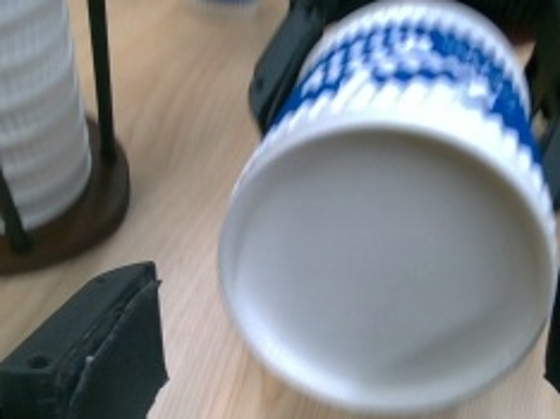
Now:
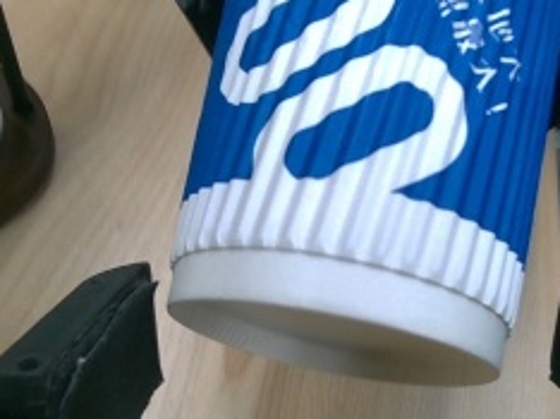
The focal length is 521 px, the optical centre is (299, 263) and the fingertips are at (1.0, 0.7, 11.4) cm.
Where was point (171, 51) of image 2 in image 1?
[234, 113]
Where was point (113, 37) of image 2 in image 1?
[186, 97]
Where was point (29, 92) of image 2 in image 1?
[115, 141]
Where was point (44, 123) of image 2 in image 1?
[124, 168]
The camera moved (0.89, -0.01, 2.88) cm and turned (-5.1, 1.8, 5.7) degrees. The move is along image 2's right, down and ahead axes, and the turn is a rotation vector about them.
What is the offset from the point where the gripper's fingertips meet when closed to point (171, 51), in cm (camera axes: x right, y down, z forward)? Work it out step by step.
Same point in image 1: (234, 113)
Lens distortion: small
With the camera's turn undone = (234, 113) rotated by (5.1, -1.8, -5.7) degrees = (198, 69)
Parallax in x = 198 − 171 = 27 px
Pixels from centre = 198 − 299 = -101 px
Depth = (focal length × move right − pixels from centre × move ahead) / parallax = (521 × 0.89 − (-101) × 2.88) / 27 = (463.69 − (-290.88)) / 27 = 754.57 / 27 = 27.9 cm
Right of the camera ≈ -7.0 cm
Down from the camera ≈ -11.5 cm
From the fingertips = (right, down, depth) − fingertips = (-7.0, -11.5, 27.9) − (1.0, 0.7, 11.4) = (-8.0, -12.2, 16.5) cm
Would the fingertips close on that exact spot? no
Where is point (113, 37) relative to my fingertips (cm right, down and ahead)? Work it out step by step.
Same point in image 1: (186, 97)
Lens distortion: small
With the camera's turn undone = (186, 97) rotated by (5.1, -1.8, -5.7) degrees = (146, 56)
Parallax in x = 146 − 113 = 33 px
Pixels from centre = 146 − 299 = -153 px
Depth = (focal length × move right − pixels from centre × move ahead) / parallax = (521 × 0.89 − (-153) × 2.88) / 33 = (463.69 − (-440.64)) / 33 = 904.33 / 33 = 27.4 cm
Right of the camera ≈ -9.9 cm
Down from the camera ≈ -12.0 cm
From the fingertips = (right, down, depth) − fingertips = (-9.9, -12.0, 27.4) − (1.0, 0.7, 11.4) = (-10.9, -12.7, 16.0) cm
Would the fingertips close on that exact spot? no
